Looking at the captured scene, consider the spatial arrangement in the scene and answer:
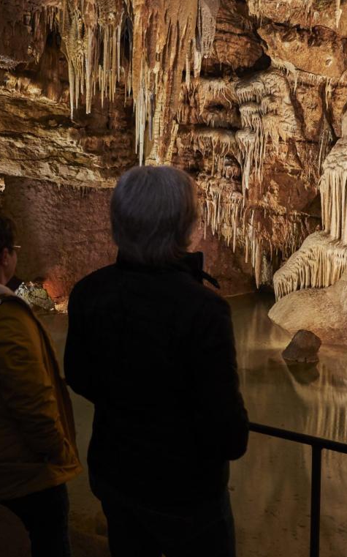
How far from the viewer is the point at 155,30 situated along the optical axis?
7198 millimetres

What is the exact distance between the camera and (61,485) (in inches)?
64.0

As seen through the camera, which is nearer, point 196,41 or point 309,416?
point 309,416

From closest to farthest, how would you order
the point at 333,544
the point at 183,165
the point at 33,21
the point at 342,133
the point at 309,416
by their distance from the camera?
the point at 333,544 < the point at 309,416 < the point at 33,21 < the point at 342,133 < the point at 183,165

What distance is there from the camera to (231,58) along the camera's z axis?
9.35 metres

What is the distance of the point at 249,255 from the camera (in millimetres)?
12062

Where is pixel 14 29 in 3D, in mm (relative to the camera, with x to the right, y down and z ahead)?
(-1876, -2938, 6663)

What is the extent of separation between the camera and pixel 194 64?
8270 millimetres

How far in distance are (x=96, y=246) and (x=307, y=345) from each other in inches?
197

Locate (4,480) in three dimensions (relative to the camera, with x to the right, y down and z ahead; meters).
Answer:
(-0.44, 0.52, 1.53)

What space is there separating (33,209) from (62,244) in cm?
81

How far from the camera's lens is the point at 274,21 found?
8.14 metres

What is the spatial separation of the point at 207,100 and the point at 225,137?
28.1 inches

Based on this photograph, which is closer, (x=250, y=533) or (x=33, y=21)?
(x=250, y=533)

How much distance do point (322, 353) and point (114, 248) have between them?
4953 mm

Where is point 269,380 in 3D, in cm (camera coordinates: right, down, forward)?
(110, 115, 668)

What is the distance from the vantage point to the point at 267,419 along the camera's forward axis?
17.9 ft

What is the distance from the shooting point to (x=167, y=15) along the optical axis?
725 centimetres

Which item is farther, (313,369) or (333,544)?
(313,369)

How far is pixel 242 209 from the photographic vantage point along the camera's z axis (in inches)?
405

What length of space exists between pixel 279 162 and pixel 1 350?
8546mm

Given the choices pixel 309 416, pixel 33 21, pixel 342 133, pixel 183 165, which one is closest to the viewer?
pixel 309 416

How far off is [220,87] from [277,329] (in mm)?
4004
